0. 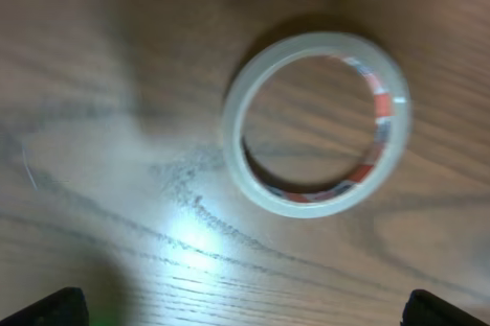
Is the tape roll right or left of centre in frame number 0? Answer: Right
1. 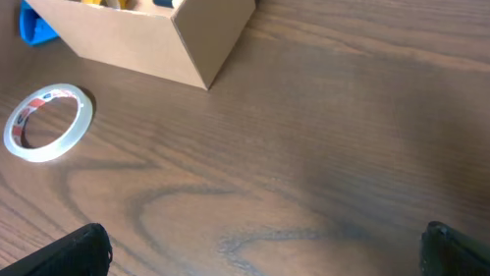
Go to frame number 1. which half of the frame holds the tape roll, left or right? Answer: Left
